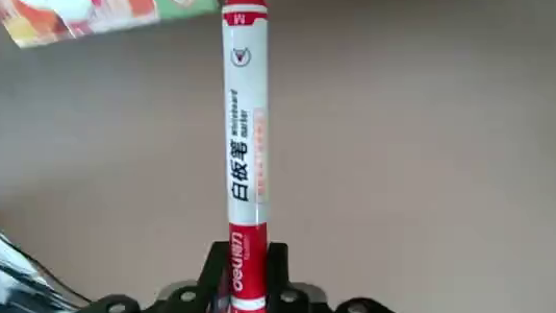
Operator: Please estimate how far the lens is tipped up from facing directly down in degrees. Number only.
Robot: 39
